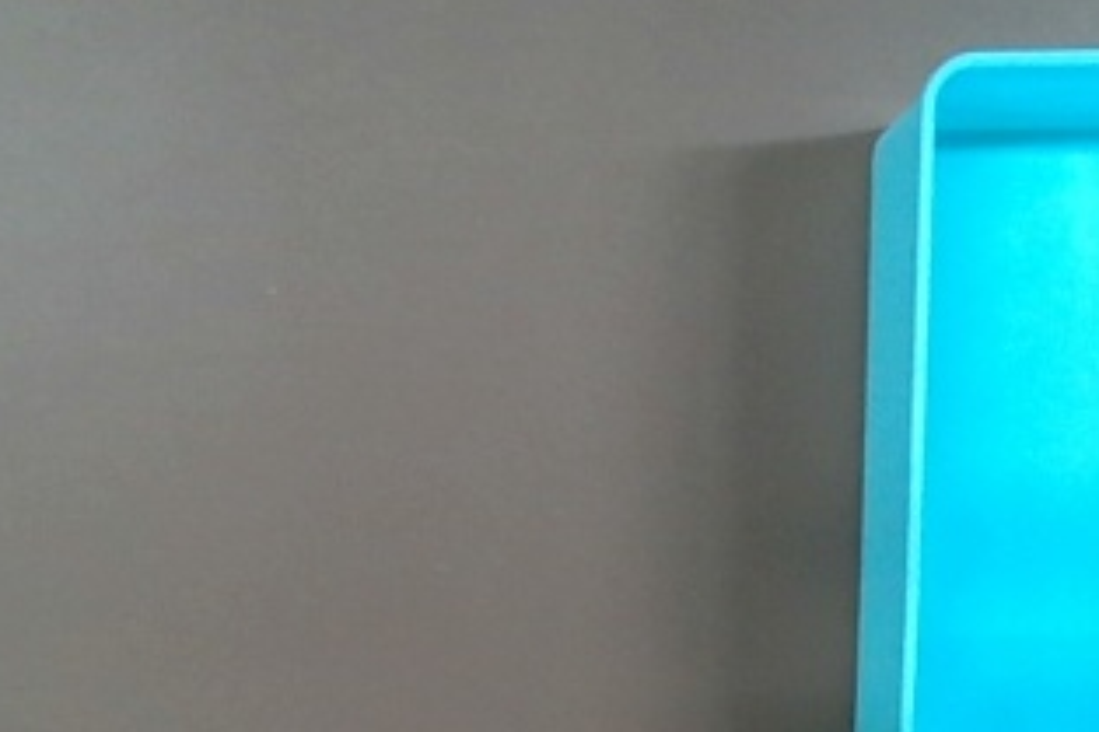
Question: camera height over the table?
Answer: About 508 millimeters

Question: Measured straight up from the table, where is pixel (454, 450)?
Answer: About 0 millimeters

